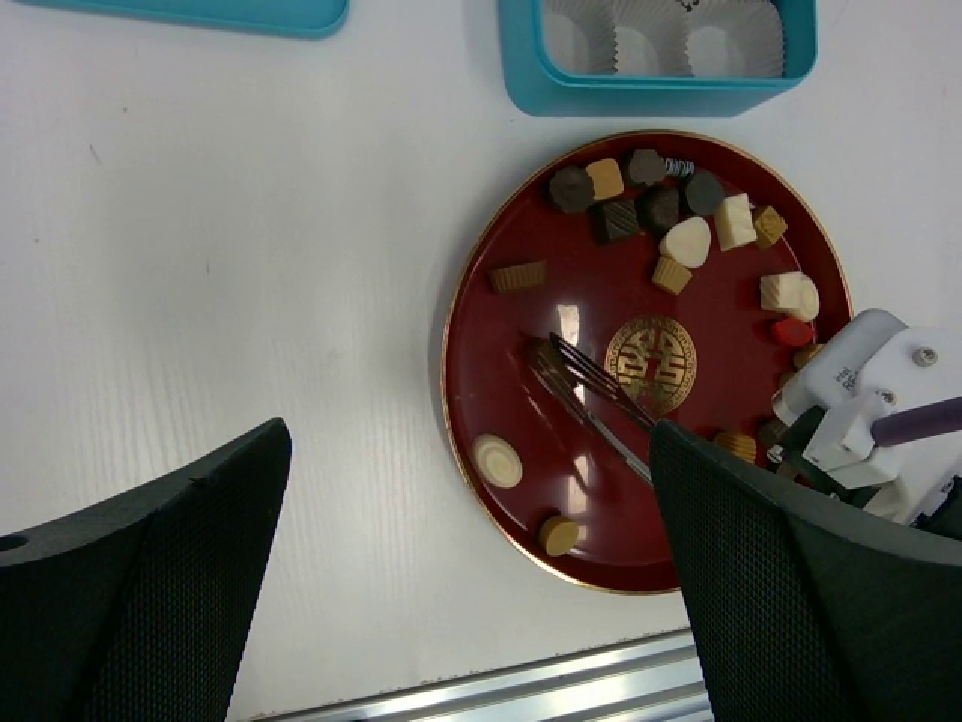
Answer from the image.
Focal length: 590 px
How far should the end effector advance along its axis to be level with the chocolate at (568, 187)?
Around 9.1 in to go.

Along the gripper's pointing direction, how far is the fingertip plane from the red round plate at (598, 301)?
Approximately 7.8 in.

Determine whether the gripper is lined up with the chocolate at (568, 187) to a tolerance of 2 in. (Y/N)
N

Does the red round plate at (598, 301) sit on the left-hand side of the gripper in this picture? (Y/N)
N

